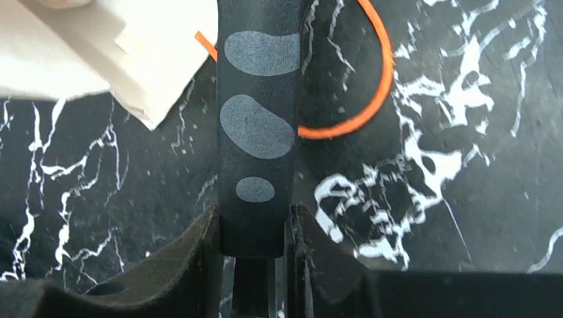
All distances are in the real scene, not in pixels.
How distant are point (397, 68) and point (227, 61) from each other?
0.360 feet

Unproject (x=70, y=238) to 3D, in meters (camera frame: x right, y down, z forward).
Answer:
(-0.147, 0.055, 0.279)

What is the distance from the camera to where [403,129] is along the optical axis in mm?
200

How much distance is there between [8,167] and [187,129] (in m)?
0.155

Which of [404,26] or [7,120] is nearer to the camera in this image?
[404,26]

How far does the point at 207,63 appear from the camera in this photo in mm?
232

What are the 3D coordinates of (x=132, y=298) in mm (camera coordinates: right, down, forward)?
(-23, 21, 61)

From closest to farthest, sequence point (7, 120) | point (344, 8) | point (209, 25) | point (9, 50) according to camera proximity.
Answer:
point (9, 50) < point (344, 8) < point (209, 25) < point (7, 120)

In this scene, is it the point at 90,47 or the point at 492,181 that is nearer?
the point at 492,181

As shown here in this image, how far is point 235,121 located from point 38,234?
243 millimetres

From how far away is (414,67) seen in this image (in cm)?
19.5

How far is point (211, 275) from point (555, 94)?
0.167 meters

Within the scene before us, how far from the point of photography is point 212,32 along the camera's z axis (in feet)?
0.748

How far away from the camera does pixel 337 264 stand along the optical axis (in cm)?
8.9

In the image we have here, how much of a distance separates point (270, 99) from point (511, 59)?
0.415ft

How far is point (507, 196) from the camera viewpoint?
187mm

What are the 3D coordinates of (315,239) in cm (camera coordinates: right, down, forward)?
(0.9, 2.1, 10.6)

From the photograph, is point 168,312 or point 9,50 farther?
point 9,50

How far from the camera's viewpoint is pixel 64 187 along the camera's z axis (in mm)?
277

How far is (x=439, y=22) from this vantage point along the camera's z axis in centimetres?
19.0

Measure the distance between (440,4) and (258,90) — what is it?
120 mm

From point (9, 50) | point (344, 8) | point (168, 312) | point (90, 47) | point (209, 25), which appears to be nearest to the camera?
point (168, 312)

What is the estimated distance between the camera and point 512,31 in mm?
181
